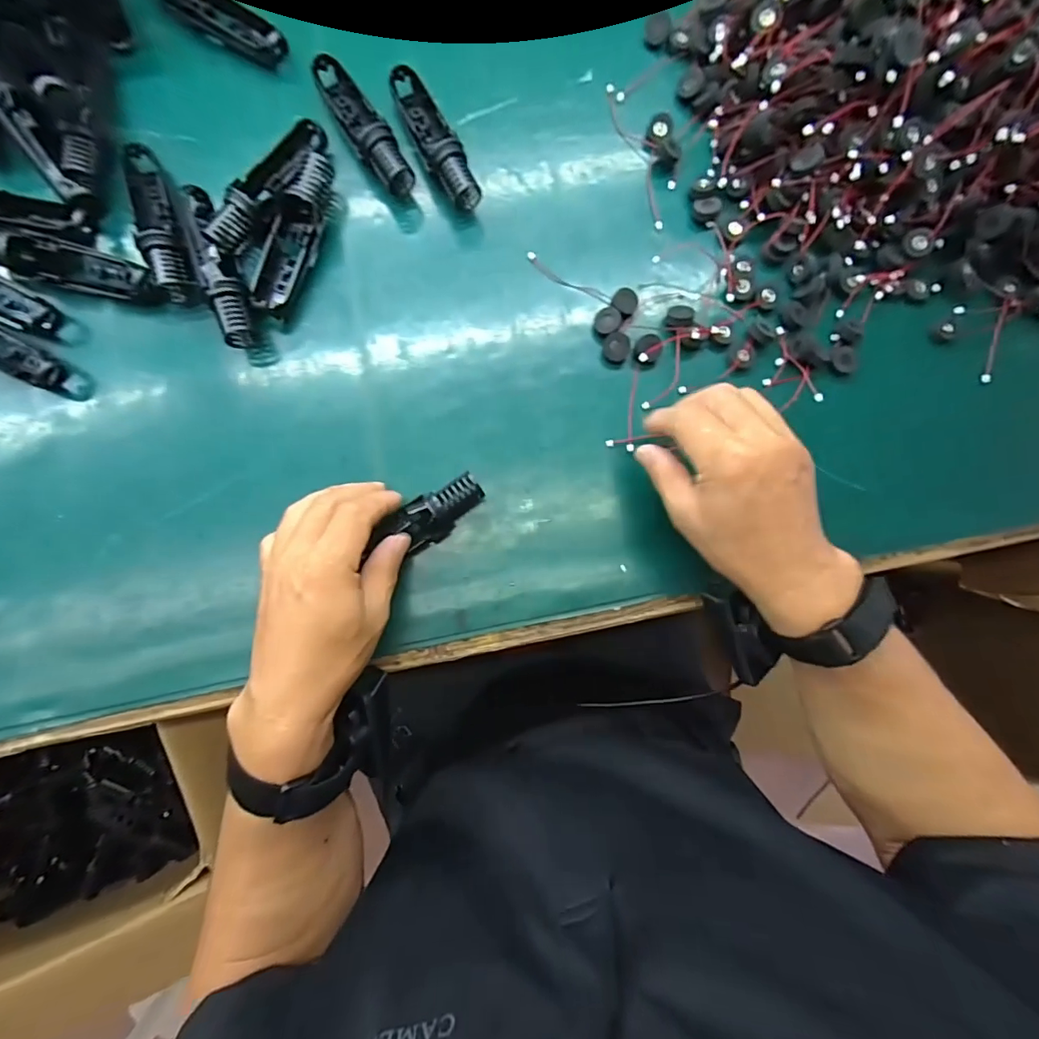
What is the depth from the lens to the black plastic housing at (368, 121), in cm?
36.7
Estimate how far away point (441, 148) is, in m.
0.352
